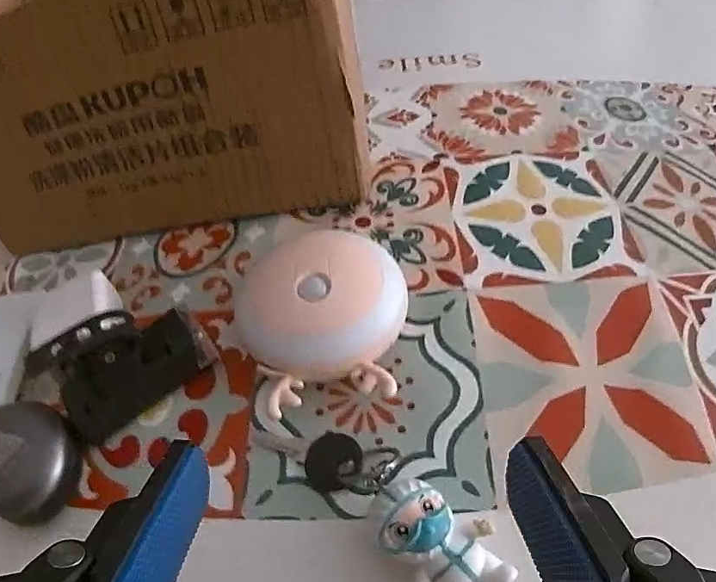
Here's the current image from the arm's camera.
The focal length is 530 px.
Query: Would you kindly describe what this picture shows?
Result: A gripper's two blue-padded fingers reach towards a tabletop holding a cardboard box, a round pink and white device, a figurine keychain and some dark objects at the left.
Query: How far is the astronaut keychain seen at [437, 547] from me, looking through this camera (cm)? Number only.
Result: 14.2
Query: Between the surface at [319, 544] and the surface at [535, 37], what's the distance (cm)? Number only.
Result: 41.3
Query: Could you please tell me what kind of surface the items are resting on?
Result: A colourful tile-patterned mat or cloth
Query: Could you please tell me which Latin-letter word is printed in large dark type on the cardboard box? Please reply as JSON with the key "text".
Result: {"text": "KUPOH"}
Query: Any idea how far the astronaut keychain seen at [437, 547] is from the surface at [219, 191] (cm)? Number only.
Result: 19.5
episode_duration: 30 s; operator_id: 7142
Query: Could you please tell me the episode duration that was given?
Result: 30 s
